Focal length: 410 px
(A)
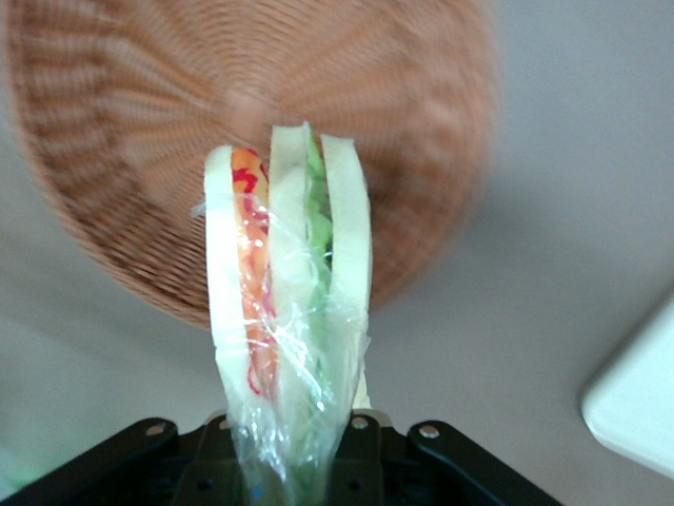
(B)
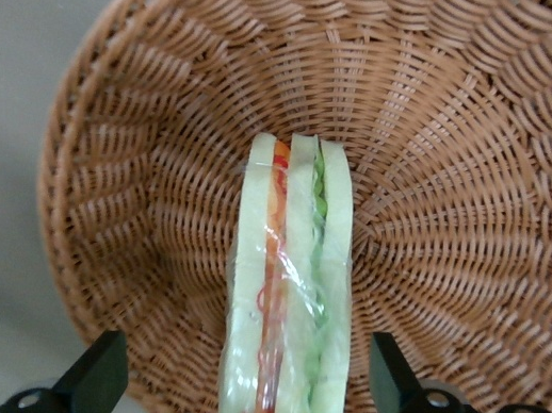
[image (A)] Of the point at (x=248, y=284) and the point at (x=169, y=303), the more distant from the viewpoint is the point at (x=169, y=303).
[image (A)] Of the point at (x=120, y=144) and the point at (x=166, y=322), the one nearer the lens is the point at (x=120, y=144).
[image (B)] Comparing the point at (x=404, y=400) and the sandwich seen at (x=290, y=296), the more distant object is the sandwich seen at (x=290, y=296).
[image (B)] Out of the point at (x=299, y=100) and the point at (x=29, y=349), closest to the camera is the point at (x=299, y=100).
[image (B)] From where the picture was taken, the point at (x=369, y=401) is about 26 cm away.
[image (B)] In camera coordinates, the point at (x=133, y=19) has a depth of 17 cm.
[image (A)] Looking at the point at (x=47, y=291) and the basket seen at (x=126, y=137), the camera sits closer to the basket seen at (x=126, y=137).
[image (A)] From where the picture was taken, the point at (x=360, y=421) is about 12 cm away.
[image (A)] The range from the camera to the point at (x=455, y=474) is 9 cm.
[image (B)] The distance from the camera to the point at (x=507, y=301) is 23 cm.
